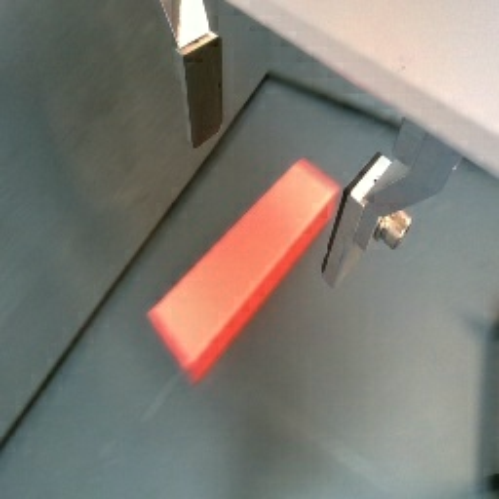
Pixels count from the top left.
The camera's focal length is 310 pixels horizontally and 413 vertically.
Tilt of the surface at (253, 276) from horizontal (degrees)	3
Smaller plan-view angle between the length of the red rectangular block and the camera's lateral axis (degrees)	46
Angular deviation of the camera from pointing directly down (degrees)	38
